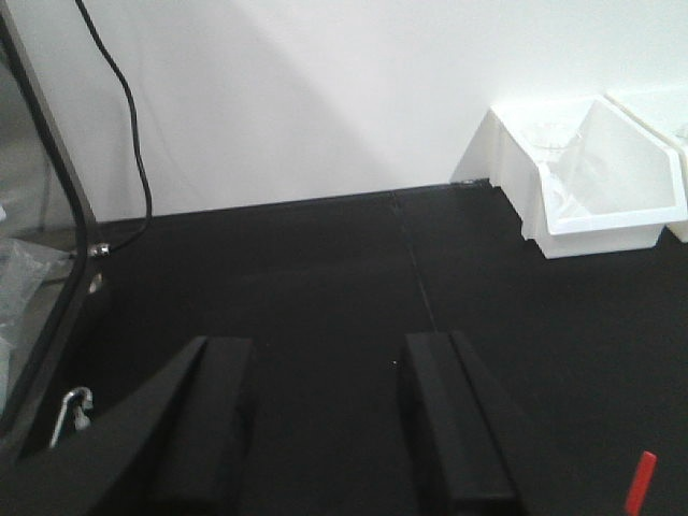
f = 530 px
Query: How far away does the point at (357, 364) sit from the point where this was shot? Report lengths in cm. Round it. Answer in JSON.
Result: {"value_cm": 53}
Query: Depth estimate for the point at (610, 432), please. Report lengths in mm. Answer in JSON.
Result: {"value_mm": 443}
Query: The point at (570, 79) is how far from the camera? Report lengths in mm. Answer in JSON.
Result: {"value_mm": 725}
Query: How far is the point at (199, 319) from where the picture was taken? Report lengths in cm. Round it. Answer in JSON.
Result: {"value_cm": 60}
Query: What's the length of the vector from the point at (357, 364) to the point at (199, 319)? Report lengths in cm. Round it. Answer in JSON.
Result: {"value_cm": 19}
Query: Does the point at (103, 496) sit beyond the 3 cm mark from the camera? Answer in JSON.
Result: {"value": true}
